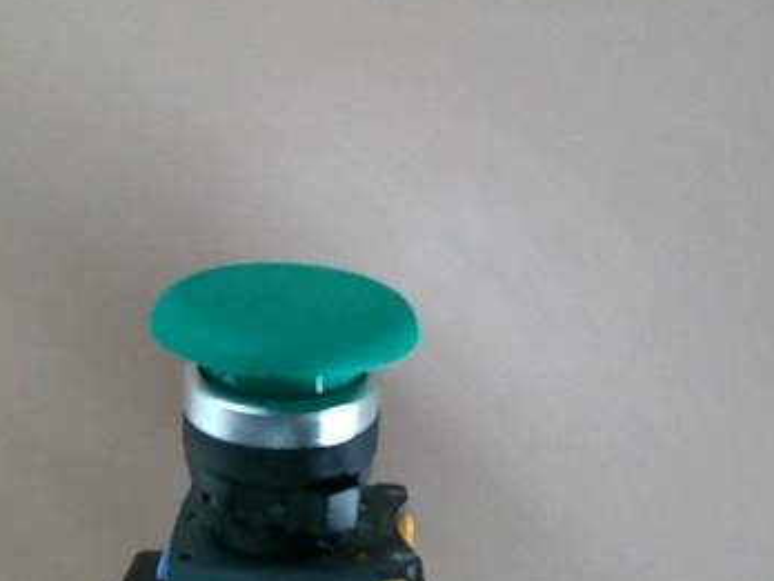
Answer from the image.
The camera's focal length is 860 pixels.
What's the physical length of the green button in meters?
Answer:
0.039 meters
